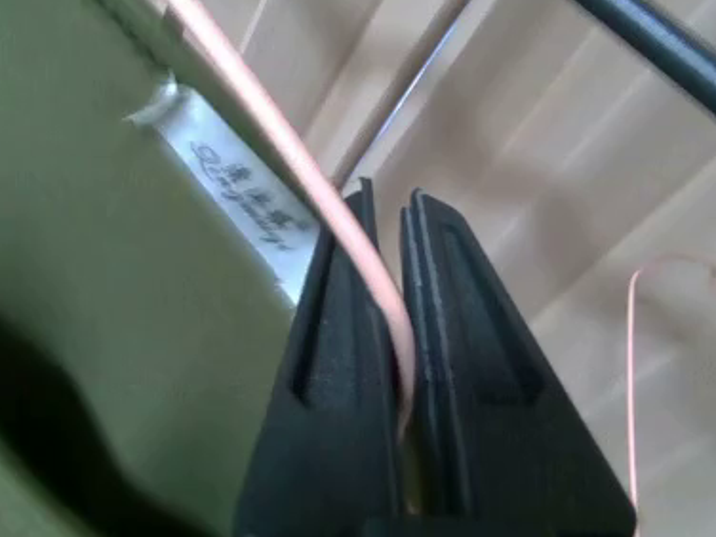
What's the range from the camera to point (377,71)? 25.0 in
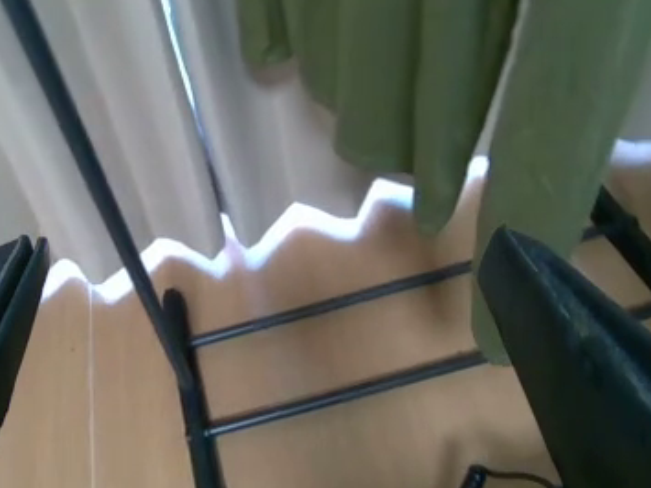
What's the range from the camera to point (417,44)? 21.4 in
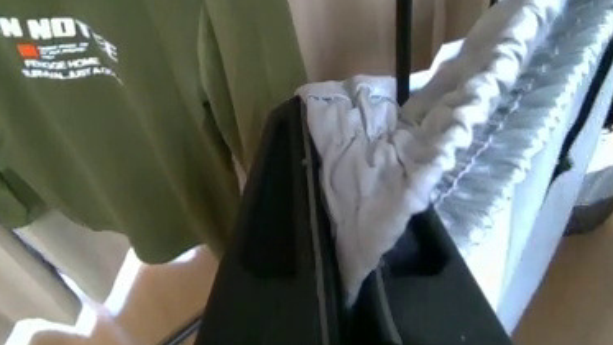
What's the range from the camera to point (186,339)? 41.7 in
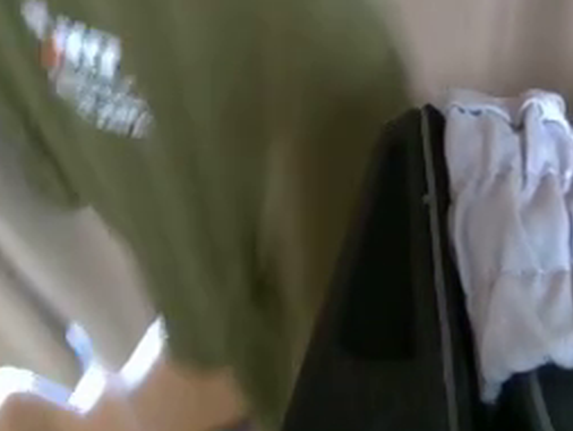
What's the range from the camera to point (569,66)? 39.7 in
